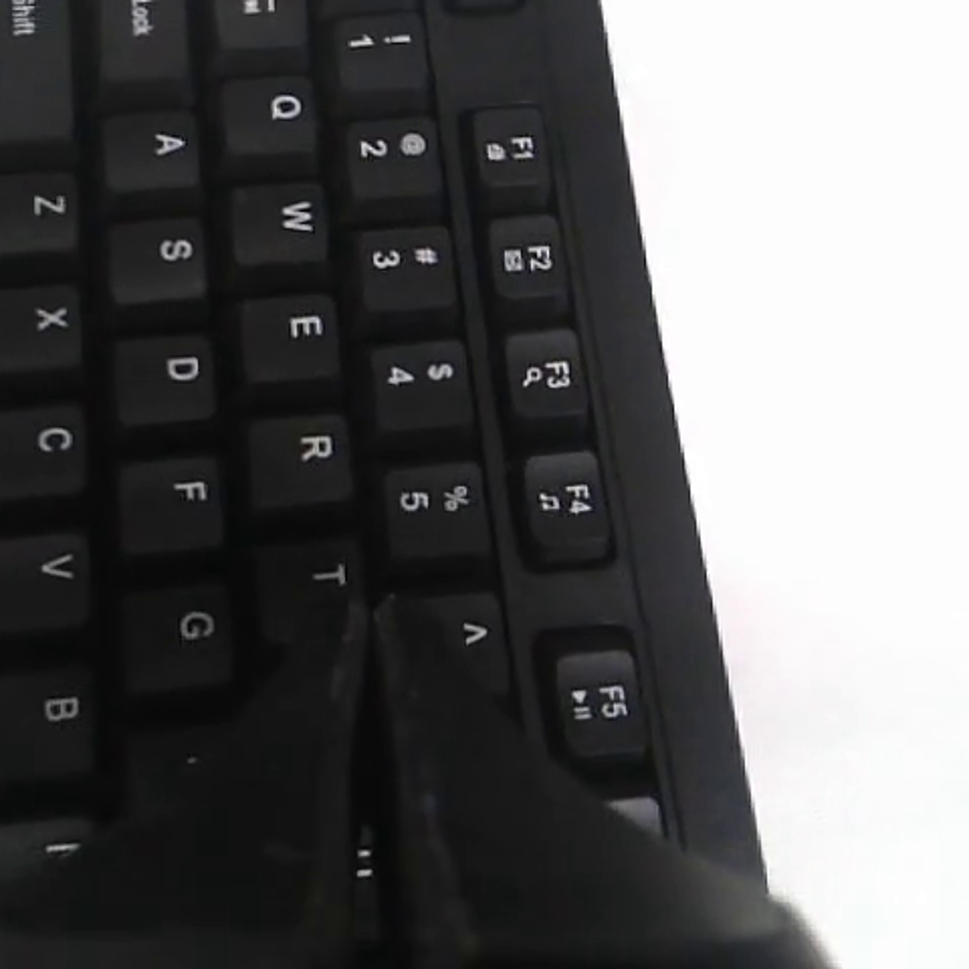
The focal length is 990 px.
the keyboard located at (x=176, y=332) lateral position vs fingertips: 3 centimeters left.
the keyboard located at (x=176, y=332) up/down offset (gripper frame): 4 centimeters up.
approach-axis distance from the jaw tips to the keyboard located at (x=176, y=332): 5 centimeters.
